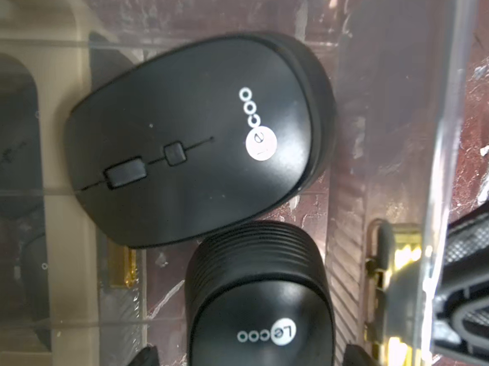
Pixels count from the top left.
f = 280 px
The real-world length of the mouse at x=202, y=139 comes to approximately 0.096 m.
